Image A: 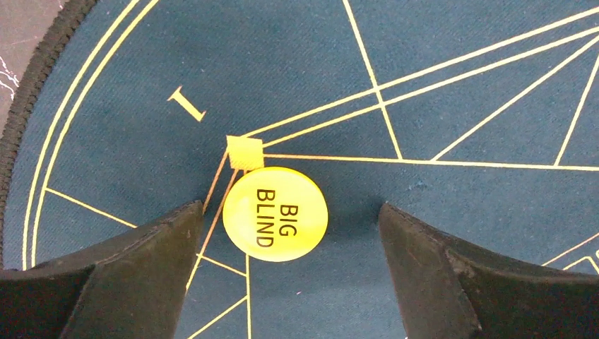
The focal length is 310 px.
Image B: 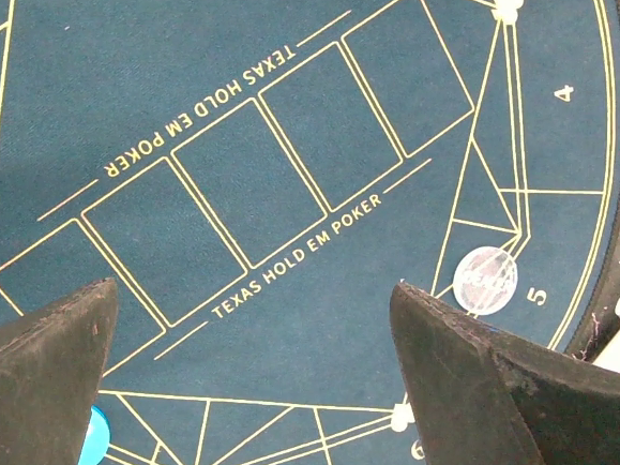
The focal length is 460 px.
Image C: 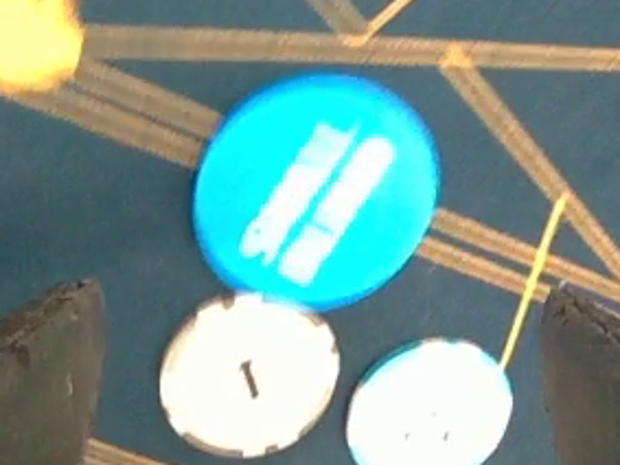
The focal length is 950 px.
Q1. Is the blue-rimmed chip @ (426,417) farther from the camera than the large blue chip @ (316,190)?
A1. Yes

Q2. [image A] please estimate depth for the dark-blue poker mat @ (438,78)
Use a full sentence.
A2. The depth of the dark-blue poker mat @ (438,78) is 125 millimetres.

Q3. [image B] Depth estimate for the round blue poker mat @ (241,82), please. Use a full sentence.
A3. The round blue poker mat @ (241,82) has a depth from the camera of 272 millimetres.

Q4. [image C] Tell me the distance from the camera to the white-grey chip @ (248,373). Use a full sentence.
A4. The distance from the camera to the white-grey chip @ (248,373) is 217 millimetres.

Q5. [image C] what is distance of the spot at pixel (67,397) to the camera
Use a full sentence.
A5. The spot at pixel (67,397) lies at roughly 132 millimetres from the camera.

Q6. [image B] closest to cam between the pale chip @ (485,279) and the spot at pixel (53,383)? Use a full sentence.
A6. Looking at the pale chip @ (485,279) and the spot at pixel (53,383), the camera sits closer to the spot at pixel (53,383).

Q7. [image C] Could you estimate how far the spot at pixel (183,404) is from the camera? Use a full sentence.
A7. Looking through the camera, the spot at pixel (183,404) is about 219 millimetres away.

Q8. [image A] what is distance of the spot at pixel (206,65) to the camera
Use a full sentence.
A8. The camera is separated from the spot at pixel (206,65) by 124 millimetres.

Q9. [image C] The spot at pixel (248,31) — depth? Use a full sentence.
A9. The spot at pixel (248,31) sits 184 millimetres from the camera.

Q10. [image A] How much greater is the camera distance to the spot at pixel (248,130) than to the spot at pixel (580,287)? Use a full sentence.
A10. From the camera, the spot at pixel (248,130) is more distant than the spot at pixel (580,287) by 89 millimetres.

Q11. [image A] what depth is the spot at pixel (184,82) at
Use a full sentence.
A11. From where the picture was taken, the spot at pixel (184,82) is about 127 millimetres away.

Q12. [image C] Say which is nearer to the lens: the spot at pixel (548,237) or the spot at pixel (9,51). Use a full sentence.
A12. Of the spot at pixel (548,237) and the spot at pixel (9,51), nearest the camera position is the spot at pixel (9,51).

